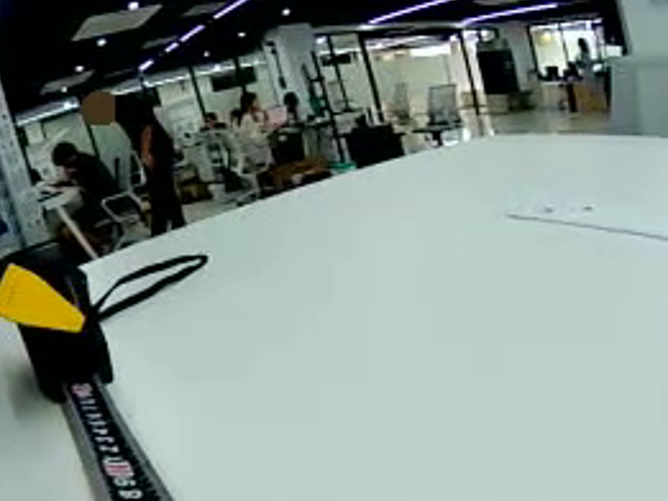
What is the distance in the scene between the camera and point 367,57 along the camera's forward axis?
5.80 m

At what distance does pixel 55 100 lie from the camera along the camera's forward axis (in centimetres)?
524.1

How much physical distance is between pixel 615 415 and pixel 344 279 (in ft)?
0.74

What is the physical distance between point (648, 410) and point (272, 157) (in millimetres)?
4860

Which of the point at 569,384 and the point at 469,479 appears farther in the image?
the point at 569,384

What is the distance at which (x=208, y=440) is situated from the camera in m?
0.20

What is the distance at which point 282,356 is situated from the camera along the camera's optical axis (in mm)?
268

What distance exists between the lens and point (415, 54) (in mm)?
5960

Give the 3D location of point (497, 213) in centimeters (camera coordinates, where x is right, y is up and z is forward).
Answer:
(14.7, 3.7, 47.0)

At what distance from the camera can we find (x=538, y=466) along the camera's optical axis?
155 millimetres

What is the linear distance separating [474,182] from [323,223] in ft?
0.66

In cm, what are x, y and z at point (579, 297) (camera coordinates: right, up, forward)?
(13.4, -1.9, 27.2)

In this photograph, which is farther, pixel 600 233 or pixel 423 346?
pixel 600 233

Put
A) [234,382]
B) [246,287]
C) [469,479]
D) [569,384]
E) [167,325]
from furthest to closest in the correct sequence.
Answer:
[246,287]
[167,325]
[234,382]
[569,384]
[469,479]

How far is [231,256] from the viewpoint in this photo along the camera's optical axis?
0.50 metres

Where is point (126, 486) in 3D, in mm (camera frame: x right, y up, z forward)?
(-70, -80, 162)

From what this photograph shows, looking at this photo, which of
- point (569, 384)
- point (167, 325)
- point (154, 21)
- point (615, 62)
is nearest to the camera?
point (569, 384)

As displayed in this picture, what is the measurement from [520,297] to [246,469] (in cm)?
17.9

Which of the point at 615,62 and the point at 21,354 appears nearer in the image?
the point at 21,354

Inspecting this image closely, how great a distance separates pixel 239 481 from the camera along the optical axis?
0.569 feet

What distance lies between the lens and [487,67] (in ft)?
19.70

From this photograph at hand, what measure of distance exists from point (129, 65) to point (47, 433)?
19.980 feet

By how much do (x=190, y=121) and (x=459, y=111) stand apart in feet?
9.78
